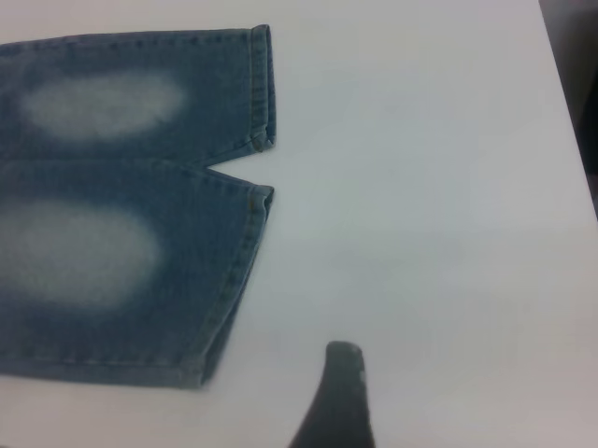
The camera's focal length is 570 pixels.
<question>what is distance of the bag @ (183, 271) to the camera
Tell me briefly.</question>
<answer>I can't find the bag in this picture.</answer>
<question>Give a pixel on any leg hems, and its distance along the optical axis in centimetres.</question>
<answer>(246, 271), 47.5 centimetres</answer>
<question>Range to the point at (535, 340)? Tell me briefly.</question>
<answer>Close to 42.3 centimetres.</answer>
